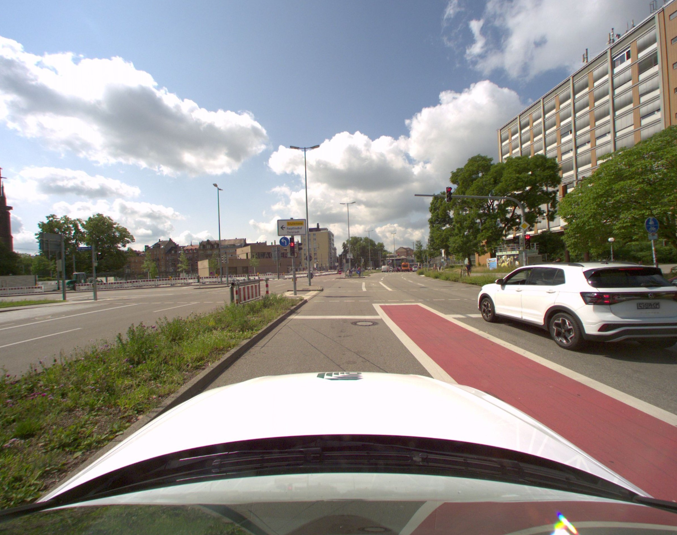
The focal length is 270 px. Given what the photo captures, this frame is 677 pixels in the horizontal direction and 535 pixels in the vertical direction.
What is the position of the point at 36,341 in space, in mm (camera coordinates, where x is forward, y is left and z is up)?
(6216, 6992, -1687)

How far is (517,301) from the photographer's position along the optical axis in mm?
6234

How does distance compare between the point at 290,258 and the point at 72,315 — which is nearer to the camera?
the point at 72,315

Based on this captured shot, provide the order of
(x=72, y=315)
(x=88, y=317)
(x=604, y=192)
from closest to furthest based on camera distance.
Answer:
(x=88, y=317), (x=72, y=315), (x=604, y=192)

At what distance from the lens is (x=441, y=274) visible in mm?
33415

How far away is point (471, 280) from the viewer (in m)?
21.7

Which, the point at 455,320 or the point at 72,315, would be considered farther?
the point at 72,315

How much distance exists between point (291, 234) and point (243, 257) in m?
52.5

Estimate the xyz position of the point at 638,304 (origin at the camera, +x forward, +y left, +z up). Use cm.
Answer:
(439, -475, -58)

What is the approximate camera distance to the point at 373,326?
7.03 metres

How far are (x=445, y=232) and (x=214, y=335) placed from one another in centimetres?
4968

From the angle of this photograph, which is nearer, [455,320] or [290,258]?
[455,320]

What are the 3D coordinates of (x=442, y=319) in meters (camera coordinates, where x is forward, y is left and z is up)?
(7.90, -2.98, -1.48)

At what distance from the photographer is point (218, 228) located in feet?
113

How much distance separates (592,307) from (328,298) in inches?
427

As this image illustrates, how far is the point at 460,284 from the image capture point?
22901mm

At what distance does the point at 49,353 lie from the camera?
5.14 m

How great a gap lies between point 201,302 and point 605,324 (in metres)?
14.5

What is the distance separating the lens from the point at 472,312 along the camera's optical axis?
29.5 feet

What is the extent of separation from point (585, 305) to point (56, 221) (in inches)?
4280

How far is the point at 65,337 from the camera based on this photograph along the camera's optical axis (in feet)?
20.9

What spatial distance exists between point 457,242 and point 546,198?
91.8ft

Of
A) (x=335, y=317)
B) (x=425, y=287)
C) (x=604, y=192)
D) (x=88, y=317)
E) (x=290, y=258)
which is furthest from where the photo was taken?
(x=290, y=258)
